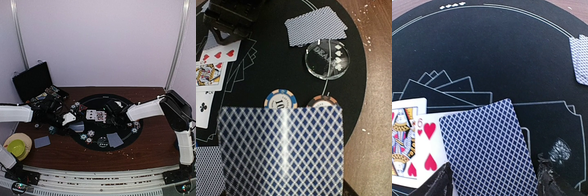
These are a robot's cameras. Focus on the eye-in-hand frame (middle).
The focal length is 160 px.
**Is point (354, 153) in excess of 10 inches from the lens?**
nope

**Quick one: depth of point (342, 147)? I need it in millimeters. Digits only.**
66

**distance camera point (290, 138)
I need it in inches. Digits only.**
2.5

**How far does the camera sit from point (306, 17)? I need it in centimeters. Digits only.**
23.3

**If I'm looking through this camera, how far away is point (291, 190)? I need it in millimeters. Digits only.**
59

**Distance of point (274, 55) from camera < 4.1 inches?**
nope

